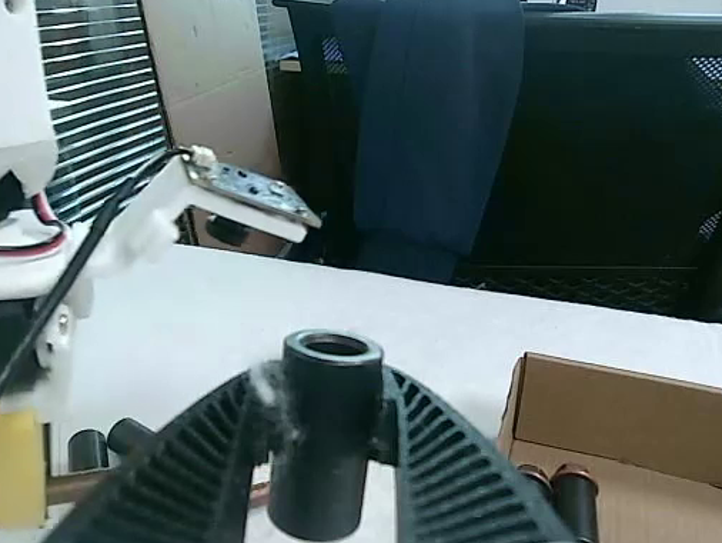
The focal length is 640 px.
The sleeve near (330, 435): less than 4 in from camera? no
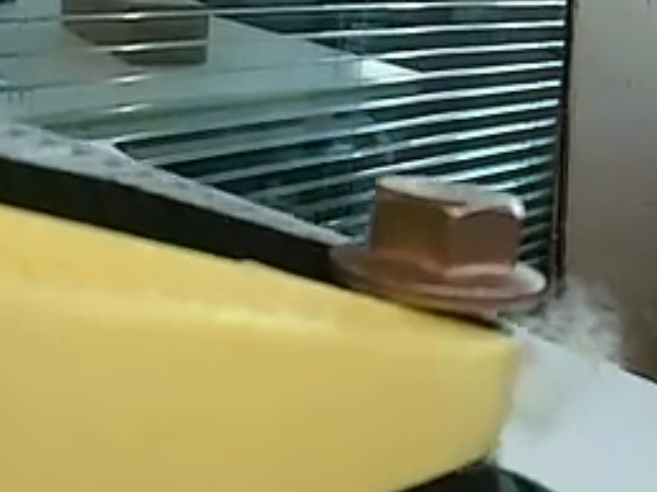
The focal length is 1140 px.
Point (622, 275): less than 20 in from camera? no
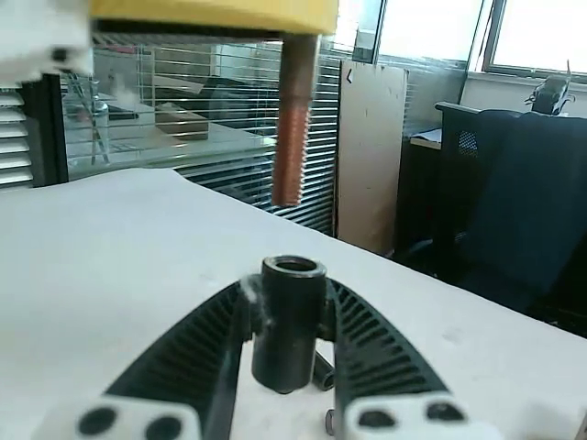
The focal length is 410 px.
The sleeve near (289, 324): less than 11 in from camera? yes
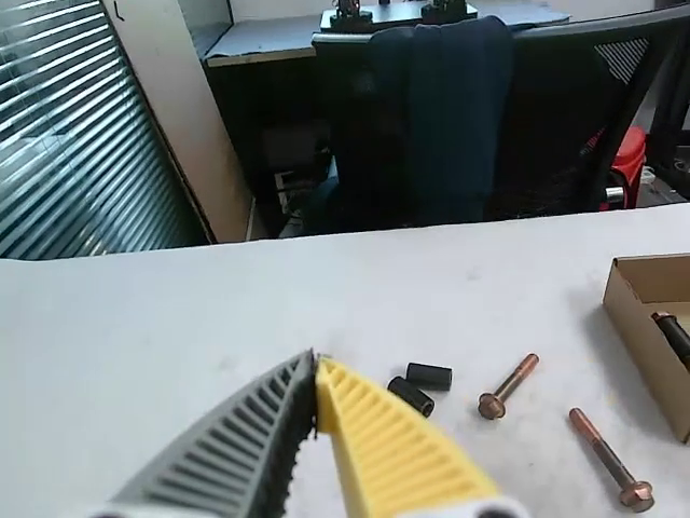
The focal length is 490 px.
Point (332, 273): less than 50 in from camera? yes
